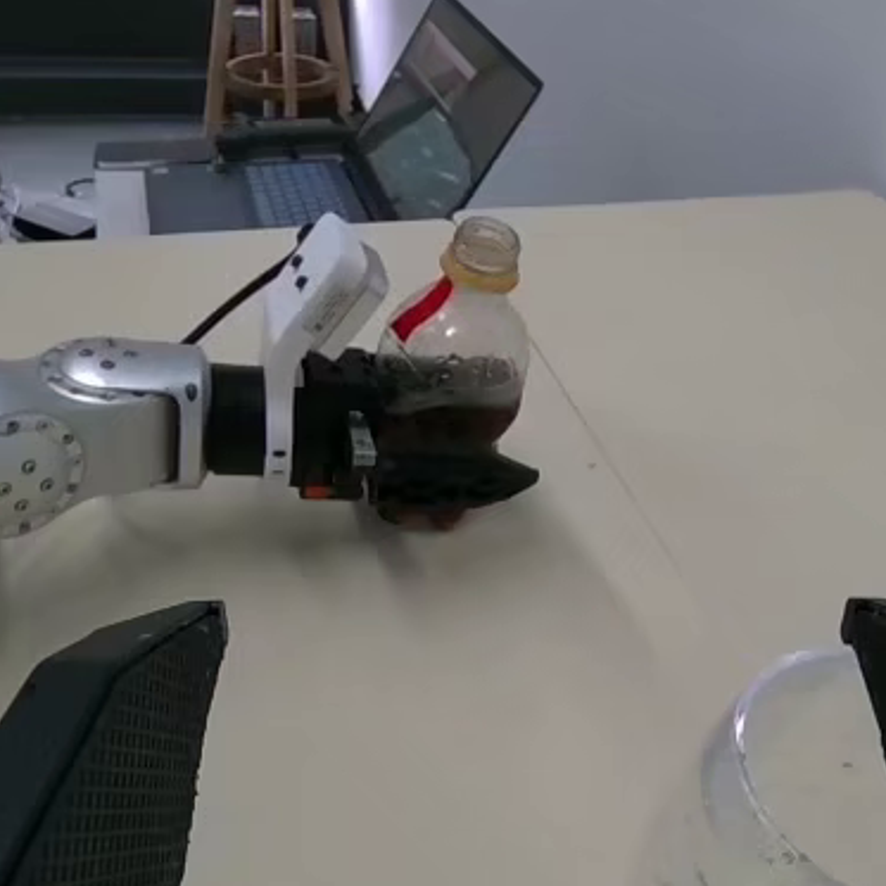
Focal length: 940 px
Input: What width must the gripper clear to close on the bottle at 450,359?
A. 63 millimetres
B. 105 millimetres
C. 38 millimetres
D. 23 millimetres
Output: A
